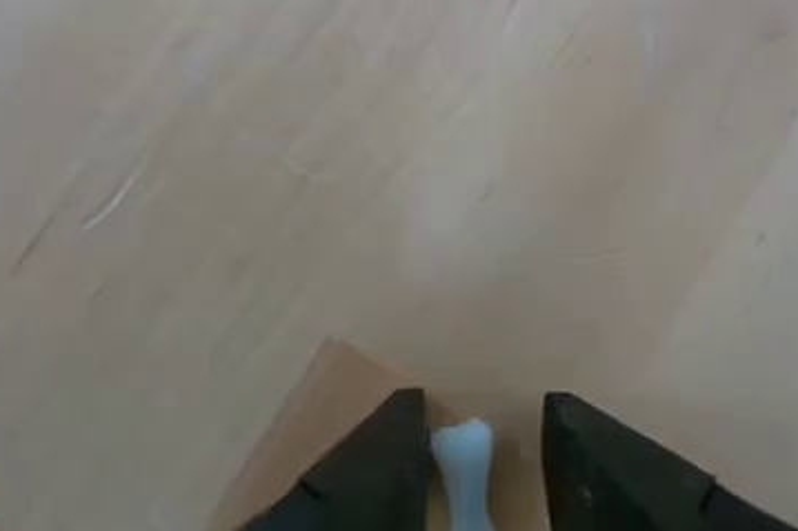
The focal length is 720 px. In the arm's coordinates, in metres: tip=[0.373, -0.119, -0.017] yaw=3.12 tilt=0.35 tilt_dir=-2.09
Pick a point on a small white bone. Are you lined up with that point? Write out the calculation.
Small white bone: pixel (465, 507)
Spot straight below the gripper: (486, 423)
Error right in the image ≈ -0.006 m
Error up in the image ≈ -0.009 m
Image right, in the arm's axes = (cos(yaw), sin(yaw)) = (cos(3.12), sin(3.12)) = (-1.000, 0.022)
Image up, in the arm's axes = (-sin(yaw), cos(yaw)) = (-0.022, -1.000)
Move = error right · image right + error up · image up = -0.006 · (-1.000, 0.022) + (-0.009) · (-0.022, -1.000) = (0.006, 0.009) m
Target = tip + move = (0.373, -0.119) + (0.006, 0.009) = (0.379, -0.110) m
Length of the move = √(0.006² + 0.009²) = 0.011 m
Lined up (within 0.02 m)? 0.011 < 0.02, so yes
